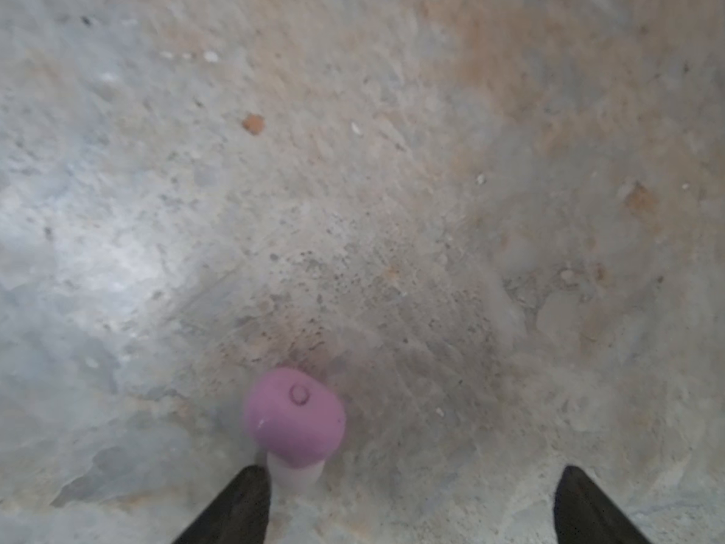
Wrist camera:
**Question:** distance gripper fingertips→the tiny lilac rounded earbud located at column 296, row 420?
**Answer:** 1.2 inches

